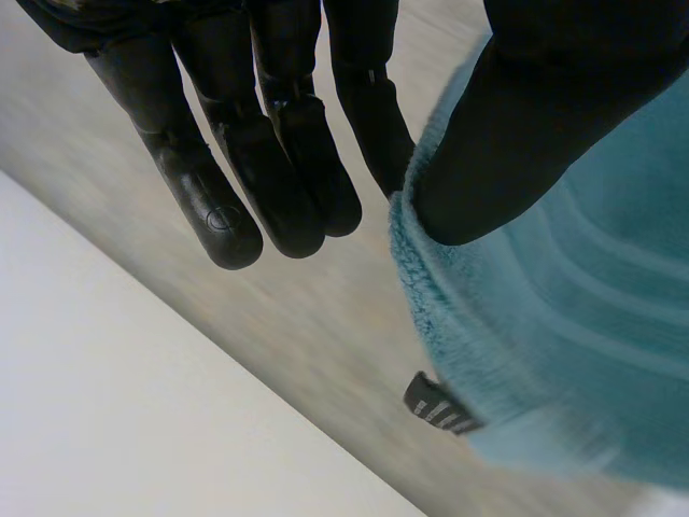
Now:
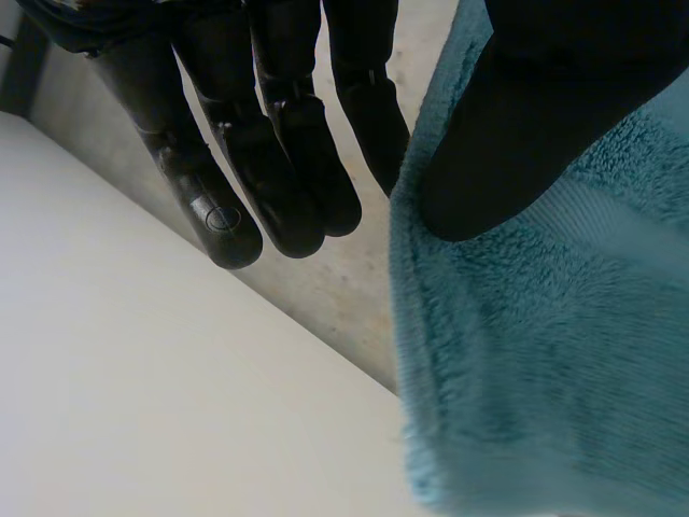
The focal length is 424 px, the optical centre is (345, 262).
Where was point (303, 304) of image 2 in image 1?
[151, 266]
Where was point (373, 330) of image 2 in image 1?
[217, 296]
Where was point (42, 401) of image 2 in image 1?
out of view
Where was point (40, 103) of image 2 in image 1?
out of view
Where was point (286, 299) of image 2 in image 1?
[135, 260]
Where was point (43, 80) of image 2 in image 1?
out of view
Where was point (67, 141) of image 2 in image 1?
out of view
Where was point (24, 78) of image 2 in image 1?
out of view
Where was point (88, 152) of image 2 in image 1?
out of view
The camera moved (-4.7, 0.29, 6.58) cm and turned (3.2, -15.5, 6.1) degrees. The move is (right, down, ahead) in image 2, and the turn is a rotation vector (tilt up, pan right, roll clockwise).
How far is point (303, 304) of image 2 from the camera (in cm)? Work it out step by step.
Match in image 1: (151, 266)
Lens distortion: small
Without the rotation = (151, 266) rotated by (-3.2, 15.5, -6.1) degrees = (279, 302)
Parallax in x = 279 − 303 = -24 px
Pixels from centre = 279 − 345 = -66 px
Depth = (focal length × move right − pixels from centre × move ahead) / parallax = (424 × (-4.7) − (-66) × 6.58) / (-24) = (-1992.8 − (-434.28)) / (-24) = -1558.52 / (-24) = 64.9 cm
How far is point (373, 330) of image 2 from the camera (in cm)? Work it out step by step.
Match in image 1: (217, 296)
Lens distortion: small
Without the rotation = (217, 296) rotated by (-3.2, 15.5, -6.1) degrees = (340, 325)
Parallax in x = 340 − 373 = -33 px
Pixels from centre = 340 − 345 = -5 px
Depth = (focal length × move right − pixels from centre × move ahead) / parallax = (424 × (-4.7) − (-5) × 6.58) / (-33) = (-1992.8 − (-32.9)) / (-33) = -1959.9 / (-33) = 59.4 cm
